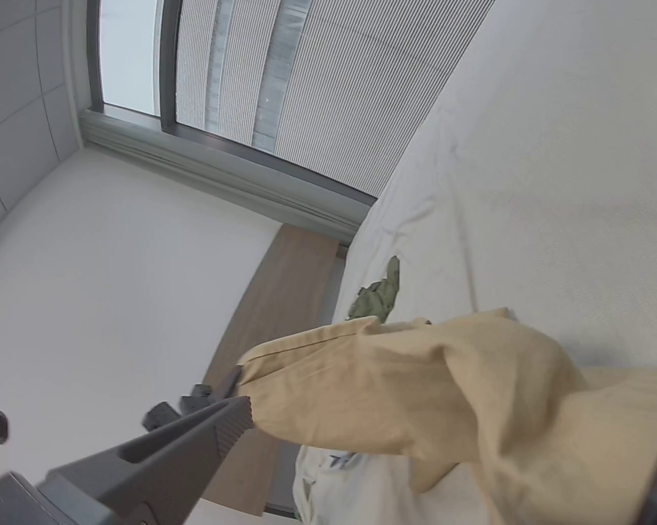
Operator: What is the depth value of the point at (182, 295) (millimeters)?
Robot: 1318 mm.
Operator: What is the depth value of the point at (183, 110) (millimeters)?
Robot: 1669 mm.
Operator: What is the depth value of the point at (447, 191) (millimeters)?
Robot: 498 mm.
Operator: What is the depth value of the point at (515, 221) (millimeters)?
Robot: 260 mm.
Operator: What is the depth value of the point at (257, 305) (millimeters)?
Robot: 1342 mm.
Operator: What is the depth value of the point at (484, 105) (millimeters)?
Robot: 442 mm.
